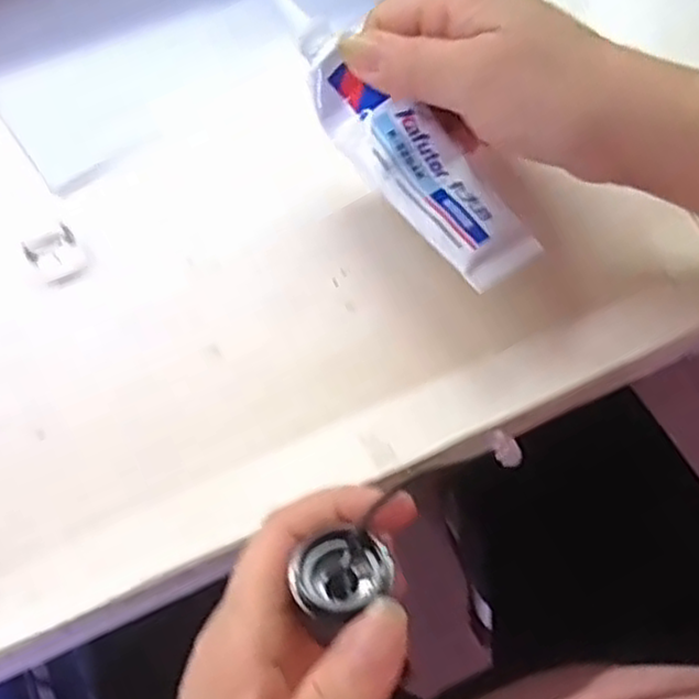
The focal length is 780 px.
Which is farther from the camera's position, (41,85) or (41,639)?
(41,85)

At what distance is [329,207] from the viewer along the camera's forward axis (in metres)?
0.329

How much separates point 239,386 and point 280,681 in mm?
122

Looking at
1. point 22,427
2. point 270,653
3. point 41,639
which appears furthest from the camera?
point 22,427

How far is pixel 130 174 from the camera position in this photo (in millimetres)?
341

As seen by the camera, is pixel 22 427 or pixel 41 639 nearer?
pixel 41 639

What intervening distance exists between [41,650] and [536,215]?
24.5cm

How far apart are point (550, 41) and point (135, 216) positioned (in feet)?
0.595

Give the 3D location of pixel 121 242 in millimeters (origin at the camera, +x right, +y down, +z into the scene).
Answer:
(-95, -45, 331)

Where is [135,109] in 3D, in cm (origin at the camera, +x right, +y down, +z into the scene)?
(-9.5, -10.7, 35.1)

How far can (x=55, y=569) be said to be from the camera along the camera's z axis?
27.9 centimetres

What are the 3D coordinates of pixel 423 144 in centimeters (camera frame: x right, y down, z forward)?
(2.8, -7.8, 29.6)

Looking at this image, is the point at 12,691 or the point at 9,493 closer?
the point at 9,493

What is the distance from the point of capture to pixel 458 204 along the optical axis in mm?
292

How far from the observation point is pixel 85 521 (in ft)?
0.943

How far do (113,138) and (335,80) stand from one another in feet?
0.358

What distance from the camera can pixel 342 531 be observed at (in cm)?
22.0

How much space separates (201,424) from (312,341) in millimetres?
54

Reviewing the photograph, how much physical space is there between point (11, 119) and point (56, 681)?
52.4cm

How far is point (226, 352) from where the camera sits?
1.018 ft

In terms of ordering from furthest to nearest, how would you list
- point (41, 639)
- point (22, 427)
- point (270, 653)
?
point (22, 427), point (41, 639), point (270, 653)

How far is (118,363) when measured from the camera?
31.2 centimetres

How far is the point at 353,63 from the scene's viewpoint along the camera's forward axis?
0.289m
